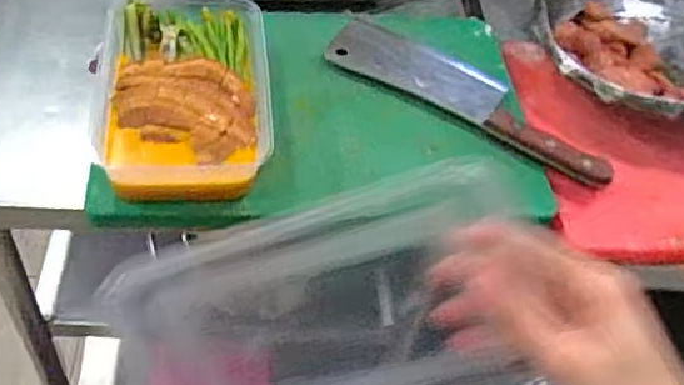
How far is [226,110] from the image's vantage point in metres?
0.662

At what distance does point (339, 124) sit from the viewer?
75.3cm

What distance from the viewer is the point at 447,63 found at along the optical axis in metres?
0.796

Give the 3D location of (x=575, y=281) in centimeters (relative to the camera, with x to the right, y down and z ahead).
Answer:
(11.4, 4.3, 36.1)

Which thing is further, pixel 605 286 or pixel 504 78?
pixel 504 78

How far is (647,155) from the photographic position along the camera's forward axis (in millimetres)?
769

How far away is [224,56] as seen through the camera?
0.725 meters

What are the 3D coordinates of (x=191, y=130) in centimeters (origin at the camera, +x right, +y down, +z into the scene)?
(-14.1, -5.8, 64.8)

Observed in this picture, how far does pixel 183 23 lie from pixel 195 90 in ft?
0.378

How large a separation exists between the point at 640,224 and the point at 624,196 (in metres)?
0.034

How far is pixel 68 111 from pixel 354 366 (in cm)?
86.9

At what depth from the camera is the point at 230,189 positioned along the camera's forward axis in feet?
2.097

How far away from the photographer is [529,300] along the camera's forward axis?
1.210ft

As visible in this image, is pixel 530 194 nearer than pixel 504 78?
Yes

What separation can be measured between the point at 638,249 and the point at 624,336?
0.363m

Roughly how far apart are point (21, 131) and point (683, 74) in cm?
76.0

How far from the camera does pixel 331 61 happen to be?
31.41 inches

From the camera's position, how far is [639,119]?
791 millimetres

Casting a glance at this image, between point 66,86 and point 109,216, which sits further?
point 66,86

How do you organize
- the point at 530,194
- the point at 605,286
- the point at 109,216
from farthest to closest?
1. the point at 530,194
2. the point at 109,216
3. the point at 605,286

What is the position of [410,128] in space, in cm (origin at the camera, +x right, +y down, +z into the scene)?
(7.1, -7.0, 75.8)

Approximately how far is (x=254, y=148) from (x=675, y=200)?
420 millimetres

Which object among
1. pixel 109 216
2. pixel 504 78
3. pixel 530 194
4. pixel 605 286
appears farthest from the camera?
pixel 504 78
